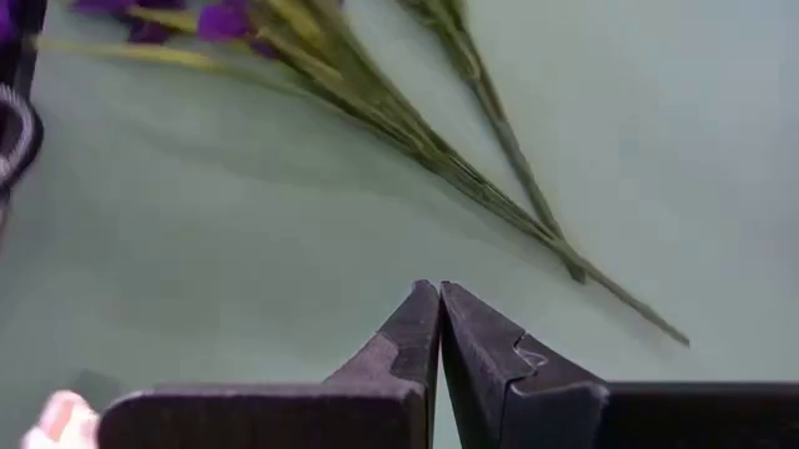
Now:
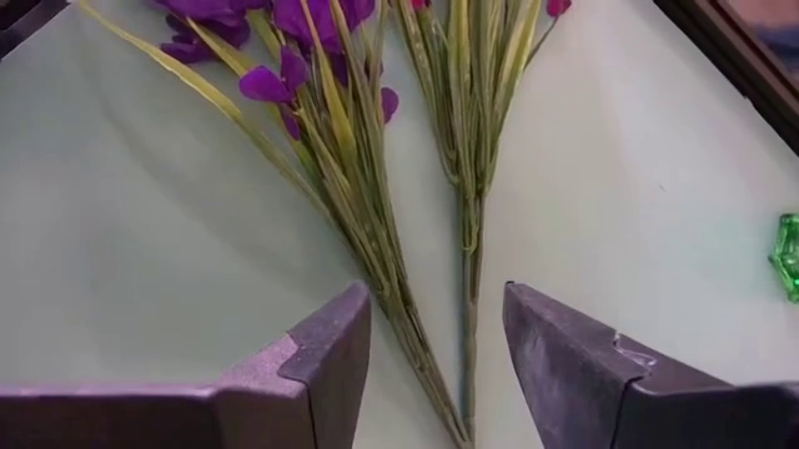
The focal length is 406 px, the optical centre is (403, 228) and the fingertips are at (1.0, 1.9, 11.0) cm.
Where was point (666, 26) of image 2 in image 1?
out of view
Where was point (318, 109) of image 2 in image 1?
[277, 22]
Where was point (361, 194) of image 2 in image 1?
[354, 76]
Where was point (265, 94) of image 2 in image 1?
[224, 30]
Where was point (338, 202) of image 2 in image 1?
[338, 92]
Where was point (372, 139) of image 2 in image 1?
[336, 23]
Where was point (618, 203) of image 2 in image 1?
out of view
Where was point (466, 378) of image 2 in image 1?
[530, 189]
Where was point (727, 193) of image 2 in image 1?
out of view
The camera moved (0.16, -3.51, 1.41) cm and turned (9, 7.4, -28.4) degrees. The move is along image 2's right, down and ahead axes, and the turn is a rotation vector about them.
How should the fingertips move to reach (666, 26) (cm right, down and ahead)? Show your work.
In image 1: out of view, so can't triangulate
Depth by eye ≈ 25.4 cm
Right of the camera ≈ 16.7 cm
Down from the camera ≈ -12.8 cm
From the fingertips = (right, down, depth) - fingertips = (16.7, -12.8, 25.4) - (1.0, 1.9, 11.0) = (15.7, -14.7, 14.4) cm
Between the fingers? no
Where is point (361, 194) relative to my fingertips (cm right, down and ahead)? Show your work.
In image 1: (354, 76)
Lens distortion: small
With the camera's turn undone = (354, 76) rotated by (-9, -7.4, 28.4) degrees = (367, 124)
Parallax in y = 124 - 194 = -70 px
Pixels from centre = 124 - 228 = -104 px
Depth = (focal length * move down - pixels from centre * move ahead) / parallax = (406 * (-3.51) - (-104) * 1.41) / (-70) = (-1425.06 - (-146.64)) / (-70) = -1278.42 / (-70) = 18.3 cm
Right of the camera = (x - centre x) * depth / focal length = (361 - 403) * 18.3 / 406 = -1.9 cm
Down from the camera = (y - centre y) * depth / focal length = (194 - 228) * 18.3 / 406 = -1.5 cm
From the fingertips = (right, down, depth) - fingertips = (-1.9, -1.5, 18.3) - (1.0, 1.9, 11.0) = (-2.9, -3.4, 7.3) cm
Between the fingers? no
